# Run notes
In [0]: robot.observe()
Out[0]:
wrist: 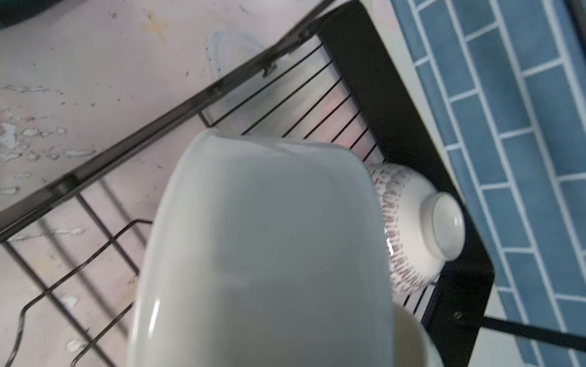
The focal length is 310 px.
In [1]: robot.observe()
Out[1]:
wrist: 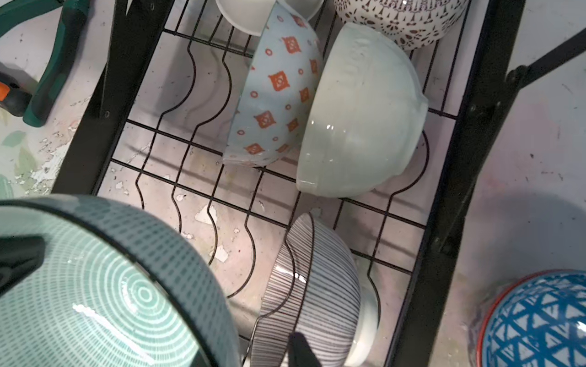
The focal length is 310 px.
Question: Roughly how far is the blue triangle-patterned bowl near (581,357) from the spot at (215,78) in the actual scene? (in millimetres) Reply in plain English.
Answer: The Euclidean distance from the blue triangle-patterned bowl near (581,357) to the spot at (215,78) measures 354 millimetres.

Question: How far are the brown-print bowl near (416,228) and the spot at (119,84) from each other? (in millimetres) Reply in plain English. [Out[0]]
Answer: The spot at (119,84) lies at a distance from the brown-print bowl near (416,228) of about 242 millimetres.

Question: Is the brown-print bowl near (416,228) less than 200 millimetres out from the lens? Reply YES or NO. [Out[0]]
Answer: NO

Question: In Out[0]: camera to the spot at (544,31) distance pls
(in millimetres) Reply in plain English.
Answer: The distance from the camera to the spot at (544,31) is 377 millimetres.

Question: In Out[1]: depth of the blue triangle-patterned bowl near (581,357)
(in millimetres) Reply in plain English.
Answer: Relative to the camera, the blue triangle-patterned bowl near (581,357) sits at a depth of 253 millimetres.

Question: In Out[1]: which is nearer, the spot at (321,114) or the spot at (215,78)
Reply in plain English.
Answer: In the comparison between the spot at (321,114) and the spot at (215,78), the closer to the camera is the spot at (321,114).

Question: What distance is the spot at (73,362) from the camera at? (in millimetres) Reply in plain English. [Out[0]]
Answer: The range from the camera to the spot at (73,362) is 161 millimetres.

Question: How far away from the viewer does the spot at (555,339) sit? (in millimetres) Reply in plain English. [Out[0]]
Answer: In camera coordinates, the spot at (555,339) has a depth of 260 millimetres.

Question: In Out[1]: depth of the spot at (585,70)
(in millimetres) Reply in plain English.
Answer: From where the picture was taken, the spot at (585,70) is about 311 millimetres away.

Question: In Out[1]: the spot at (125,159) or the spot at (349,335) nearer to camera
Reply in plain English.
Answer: Between the spot at (125,159) and the spot at (349,335), the lens is nearest to the spot at (349,335).

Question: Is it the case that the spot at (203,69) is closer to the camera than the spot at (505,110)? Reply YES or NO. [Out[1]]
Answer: NO

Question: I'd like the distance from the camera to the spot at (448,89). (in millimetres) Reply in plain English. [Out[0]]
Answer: The camera sees the spot at (448,89) at a depth of 462 millimetres.

